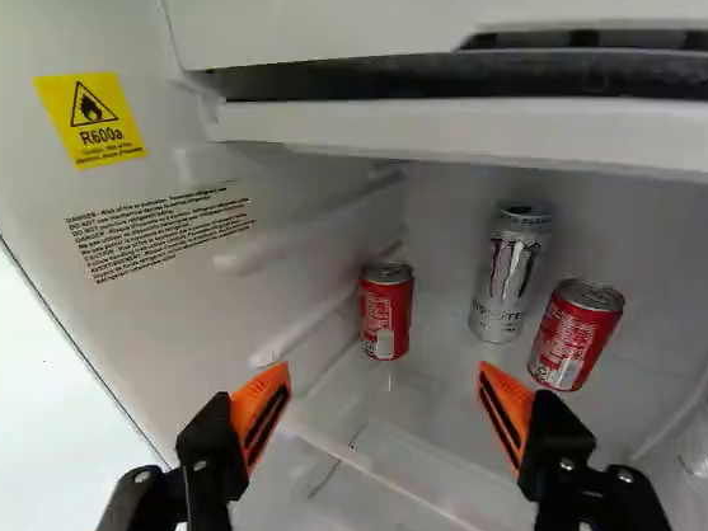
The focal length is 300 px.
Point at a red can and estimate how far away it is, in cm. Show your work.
Location: (388, 311)
Endpoints: (386, 262), (386, 360)
Apparent size = 360 − 262 = 98 px
Real size ≈ 10.8 cm
Distance from the camera = focal length × real size ÷ apparent size = 300 × 10.8 ÷ 98 = 33.1 cm
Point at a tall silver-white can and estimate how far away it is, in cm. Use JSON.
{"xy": [511, 273], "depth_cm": 31.0}
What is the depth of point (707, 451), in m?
0.216
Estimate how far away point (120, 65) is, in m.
0.121
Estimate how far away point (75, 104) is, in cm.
11.3
